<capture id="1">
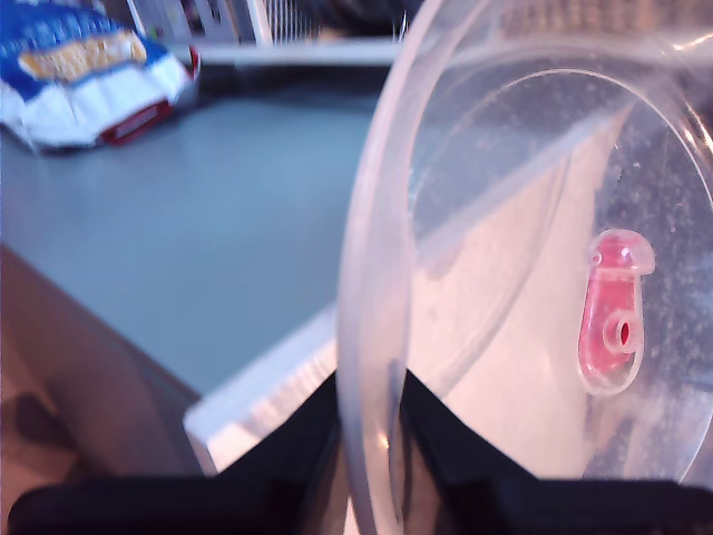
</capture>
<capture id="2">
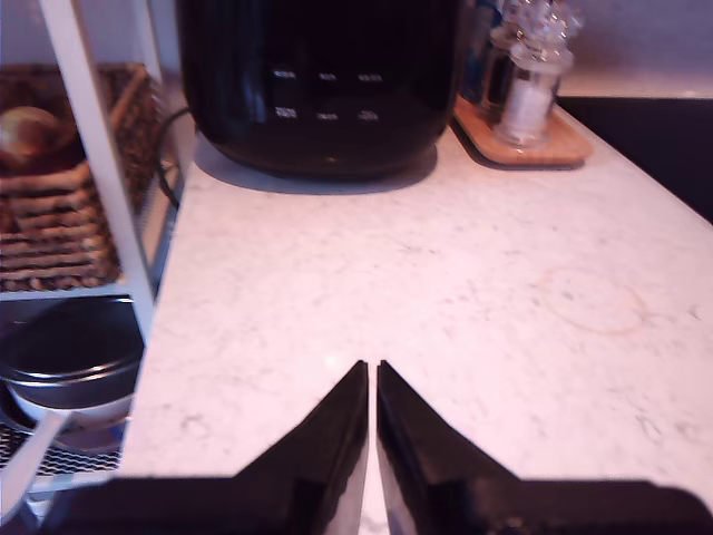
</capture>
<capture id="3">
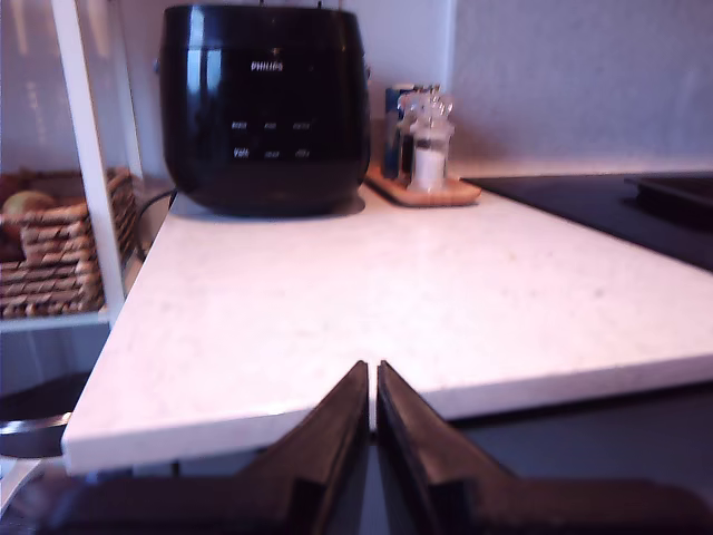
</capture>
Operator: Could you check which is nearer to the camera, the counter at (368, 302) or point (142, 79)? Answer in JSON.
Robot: {"result": "counter at (368, 302)"}
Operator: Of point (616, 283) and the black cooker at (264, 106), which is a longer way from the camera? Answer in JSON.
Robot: {"result": "black cooker at (264, 106)"}
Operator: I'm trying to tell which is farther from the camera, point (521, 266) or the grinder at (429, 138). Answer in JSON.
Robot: {"result": "grinder at (429, 138)"}
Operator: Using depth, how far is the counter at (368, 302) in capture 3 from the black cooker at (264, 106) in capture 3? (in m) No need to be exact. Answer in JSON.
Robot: {"result_m": 0.26}
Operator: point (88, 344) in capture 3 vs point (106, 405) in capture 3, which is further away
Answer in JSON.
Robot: {"result": "point (88, 344) in capture 3"}
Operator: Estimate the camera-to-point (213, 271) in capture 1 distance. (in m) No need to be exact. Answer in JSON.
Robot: {"result_m": 0.35}
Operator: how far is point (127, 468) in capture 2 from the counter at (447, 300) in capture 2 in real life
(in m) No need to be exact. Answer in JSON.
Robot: {"result_m": 0.21}
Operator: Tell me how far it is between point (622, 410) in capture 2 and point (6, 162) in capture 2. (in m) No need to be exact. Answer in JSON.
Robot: {"result_m": 0.58}
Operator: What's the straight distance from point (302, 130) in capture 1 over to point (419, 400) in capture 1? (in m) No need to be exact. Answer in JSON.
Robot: {"result_m": 0.53}
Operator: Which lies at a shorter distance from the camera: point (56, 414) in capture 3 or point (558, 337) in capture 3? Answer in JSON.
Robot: {"result": "point (558, 337) in capture 3"}
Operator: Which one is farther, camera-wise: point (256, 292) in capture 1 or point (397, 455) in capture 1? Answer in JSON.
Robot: {"result": "point (256, 292) in capture 1"}
